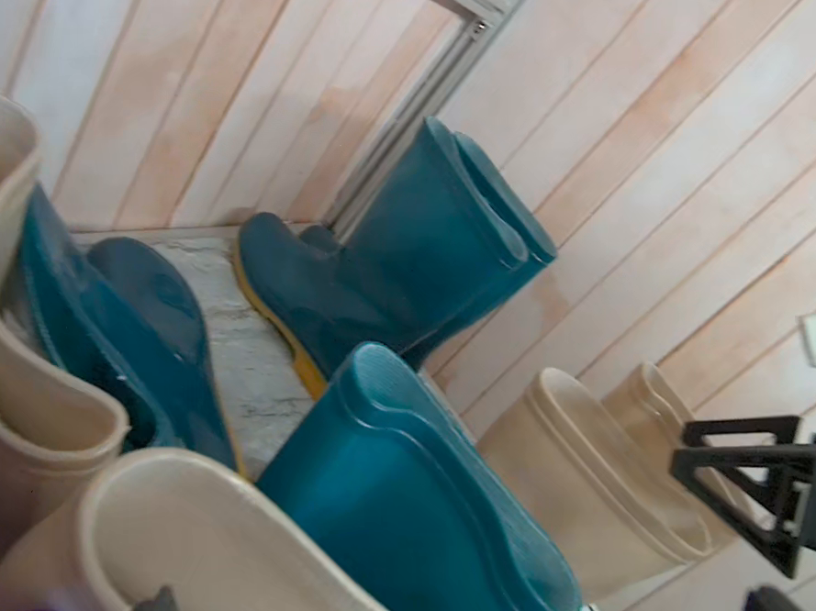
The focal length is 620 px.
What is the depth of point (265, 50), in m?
0.600
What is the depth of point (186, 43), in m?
0.536
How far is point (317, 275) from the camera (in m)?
0.653
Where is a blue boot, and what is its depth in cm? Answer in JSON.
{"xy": [448, 245], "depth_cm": 56.1}
